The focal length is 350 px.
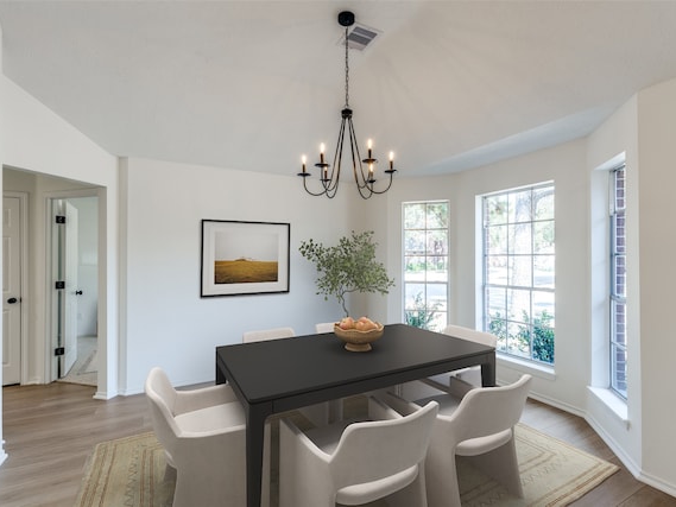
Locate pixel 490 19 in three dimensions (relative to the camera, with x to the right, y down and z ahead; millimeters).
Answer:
(951, -1460, 2154)

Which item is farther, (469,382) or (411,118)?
(411,118)

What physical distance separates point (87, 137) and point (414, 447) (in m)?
3.66

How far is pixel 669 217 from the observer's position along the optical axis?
2.07 meters

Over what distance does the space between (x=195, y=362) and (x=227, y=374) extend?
2.16m

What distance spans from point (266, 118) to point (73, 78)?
1529mm

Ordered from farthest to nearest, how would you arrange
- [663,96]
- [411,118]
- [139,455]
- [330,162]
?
[330,162] → [411,118] → [139,455] → [663,96]

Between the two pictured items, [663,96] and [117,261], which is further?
[117,261]

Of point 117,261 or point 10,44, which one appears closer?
point 10,44

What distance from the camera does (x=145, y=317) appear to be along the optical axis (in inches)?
147

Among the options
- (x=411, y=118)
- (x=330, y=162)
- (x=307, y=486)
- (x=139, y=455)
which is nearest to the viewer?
(x=307, y=486)

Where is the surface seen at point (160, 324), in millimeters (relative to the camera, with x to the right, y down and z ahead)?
(-1898, 767, 3802)

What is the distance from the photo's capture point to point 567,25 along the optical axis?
202 cm

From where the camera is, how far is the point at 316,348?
2.47 m

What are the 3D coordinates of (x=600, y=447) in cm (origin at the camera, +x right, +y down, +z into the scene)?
(197, 146, 257)

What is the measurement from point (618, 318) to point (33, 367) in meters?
5.83

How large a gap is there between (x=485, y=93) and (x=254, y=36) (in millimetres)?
1803

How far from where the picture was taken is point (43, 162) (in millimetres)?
2717

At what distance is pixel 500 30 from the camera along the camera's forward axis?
2.20m

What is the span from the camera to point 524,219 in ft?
12.2

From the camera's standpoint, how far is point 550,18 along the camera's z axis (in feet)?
6.62

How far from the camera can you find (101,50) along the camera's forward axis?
96.7 inches

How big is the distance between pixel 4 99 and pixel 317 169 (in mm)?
2864
